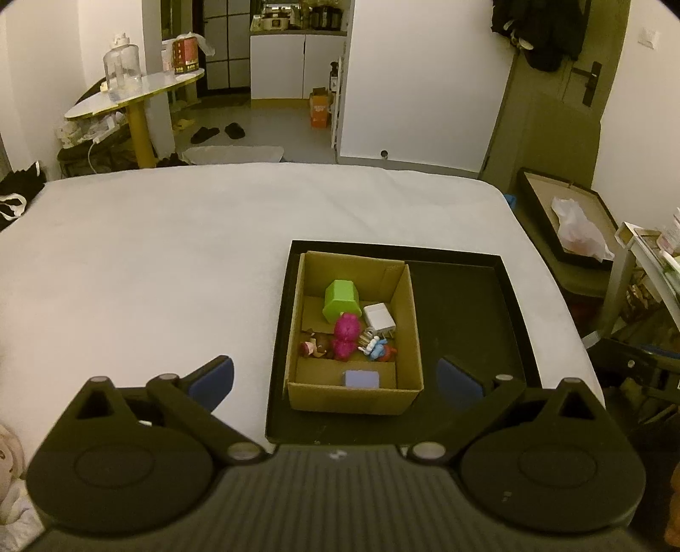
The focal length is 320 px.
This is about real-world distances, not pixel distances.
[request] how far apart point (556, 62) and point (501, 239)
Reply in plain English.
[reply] distance from point (556, 62) to point (501, 239) is roughly 1001 millimetres
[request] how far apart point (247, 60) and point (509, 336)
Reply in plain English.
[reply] distance from point (247, 60) to point (509, 336) is roughly 3105 millimetres
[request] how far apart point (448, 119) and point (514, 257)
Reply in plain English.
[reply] distance from point (448, 119) to point (514, 257) is roughly 1218 millimetres
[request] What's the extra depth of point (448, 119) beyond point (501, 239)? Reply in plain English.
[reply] Depth-wise, point (448, 119) exceeds point (501, 239) by 830 millimetres.
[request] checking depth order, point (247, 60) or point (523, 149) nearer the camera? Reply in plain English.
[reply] Looking at point (247, 60) and point (523, 149), the camera sits closer to point (523, 149).
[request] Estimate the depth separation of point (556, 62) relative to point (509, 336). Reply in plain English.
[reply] Subtracting the depth of point (509, 336) from that of point (556, 62) gives 354 millimetres.
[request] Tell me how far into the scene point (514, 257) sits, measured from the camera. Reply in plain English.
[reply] Point (514, 257) is at a depth of 604 millimetres.
